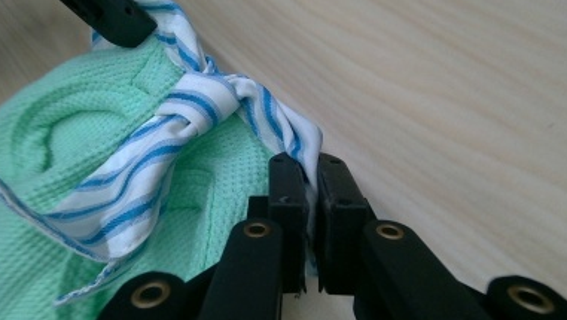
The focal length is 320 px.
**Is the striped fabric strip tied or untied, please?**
Tied

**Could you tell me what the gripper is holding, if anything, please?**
A striped fabric strip

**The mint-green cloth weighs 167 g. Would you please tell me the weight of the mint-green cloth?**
167 g

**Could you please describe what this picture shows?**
A black gripper pinches the end of a blue-and-white striped strip of fabric that is tied around a bundle of mint-green textured cloth on a pale wood-grain surface.

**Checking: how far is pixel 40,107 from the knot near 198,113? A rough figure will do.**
approximately 79 millimetres

